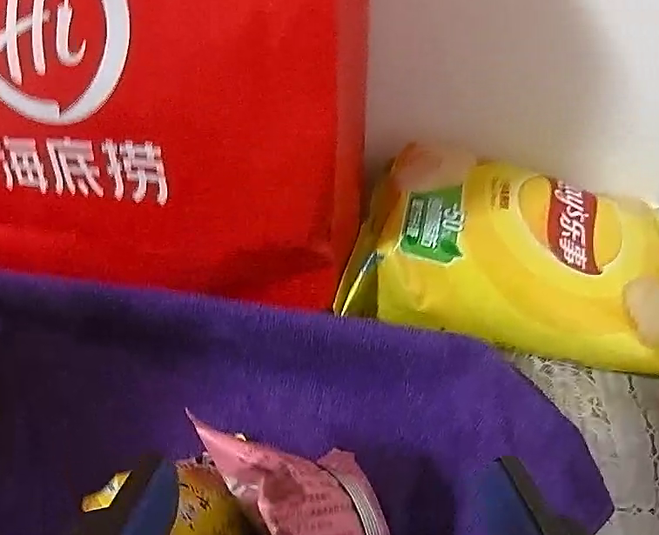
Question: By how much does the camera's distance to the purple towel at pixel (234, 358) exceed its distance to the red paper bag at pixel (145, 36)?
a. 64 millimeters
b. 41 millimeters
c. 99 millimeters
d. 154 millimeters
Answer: a

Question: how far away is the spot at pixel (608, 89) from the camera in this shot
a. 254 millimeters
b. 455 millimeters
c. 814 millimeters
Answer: a

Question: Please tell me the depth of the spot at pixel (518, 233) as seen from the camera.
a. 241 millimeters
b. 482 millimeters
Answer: a

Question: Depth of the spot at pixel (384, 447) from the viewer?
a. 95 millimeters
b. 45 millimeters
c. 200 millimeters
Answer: c

